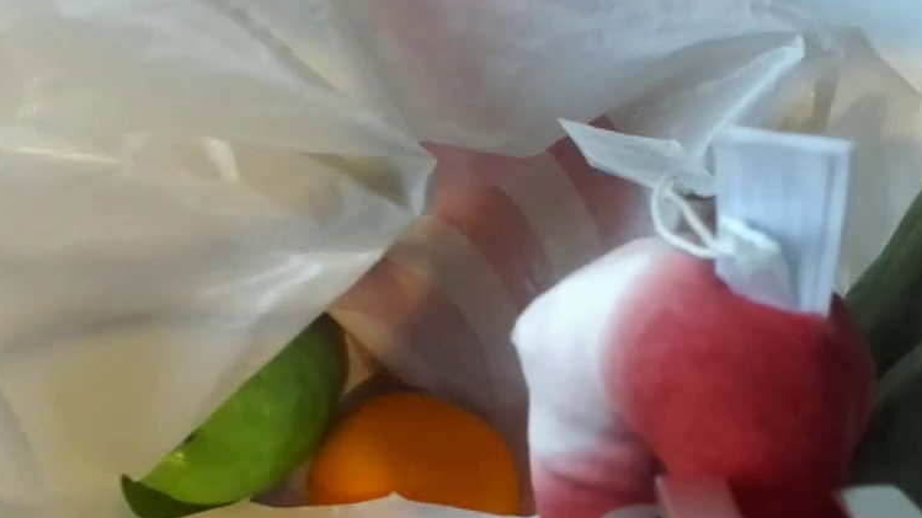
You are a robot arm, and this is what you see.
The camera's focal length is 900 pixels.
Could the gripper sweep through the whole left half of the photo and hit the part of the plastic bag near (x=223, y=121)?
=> Yes
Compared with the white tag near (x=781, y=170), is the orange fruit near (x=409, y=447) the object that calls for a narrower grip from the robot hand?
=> No
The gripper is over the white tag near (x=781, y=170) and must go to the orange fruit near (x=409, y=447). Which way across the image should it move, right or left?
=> Left
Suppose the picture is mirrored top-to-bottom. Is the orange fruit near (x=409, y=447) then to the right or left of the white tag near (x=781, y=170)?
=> Left
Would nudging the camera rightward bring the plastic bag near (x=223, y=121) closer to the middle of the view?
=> No
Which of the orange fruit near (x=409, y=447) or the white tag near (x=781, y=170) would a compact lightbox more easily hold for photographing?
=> The white tag
